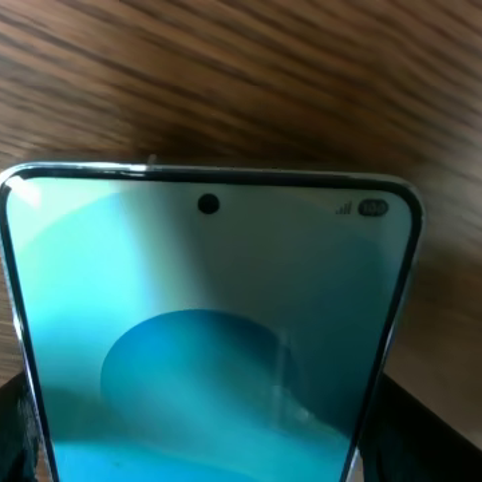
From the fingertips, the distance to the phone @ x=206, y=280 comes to 0.038 metres.
